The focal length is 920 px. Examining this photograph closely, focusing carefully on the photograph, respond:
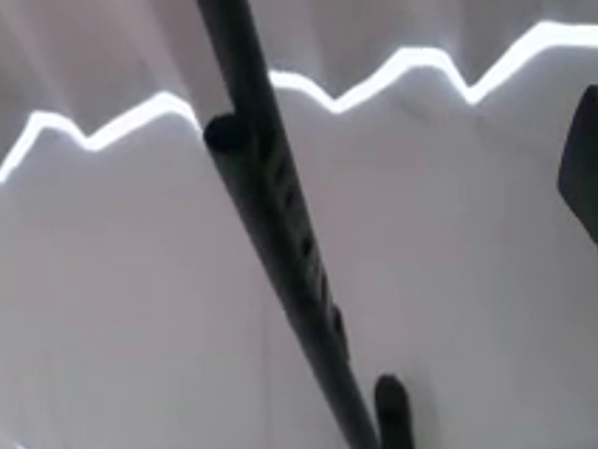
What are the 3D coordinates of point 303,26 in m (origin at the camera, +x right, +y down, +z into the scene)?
(0.003, -0.275, 1.282)

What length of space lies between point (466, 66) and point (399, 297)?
35.4 cm

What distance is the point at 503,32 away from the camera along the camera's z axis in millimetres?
1316

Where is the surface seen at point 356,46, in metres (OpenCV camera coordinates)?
(0.078, -0.254, 1.325)

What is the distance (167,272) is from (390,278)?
0.969ft

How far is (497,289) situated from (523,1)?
39.7 centimetres

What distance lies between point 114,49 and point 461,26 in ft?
1.569

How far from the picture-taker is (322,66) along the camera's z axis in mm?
1335

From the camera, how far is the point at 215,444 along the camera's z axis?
44.87 inches

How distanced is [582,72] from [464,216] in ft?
0.867

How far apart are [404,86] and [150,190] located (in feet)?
1.281

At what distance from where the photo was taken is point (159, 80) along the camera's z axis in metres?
1.338

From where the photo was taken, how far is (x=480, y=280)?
1.195m

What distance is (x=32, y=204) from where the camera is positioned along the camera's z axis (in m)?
1.336

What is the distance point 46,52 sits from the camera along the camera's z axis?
125.5cm

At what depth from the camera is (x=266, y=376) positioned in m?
1.175

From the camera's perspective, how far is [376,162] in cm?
129.2

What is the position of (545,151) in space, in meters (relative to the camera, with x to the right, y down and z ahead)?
(0.312, -0.098, 1.256)
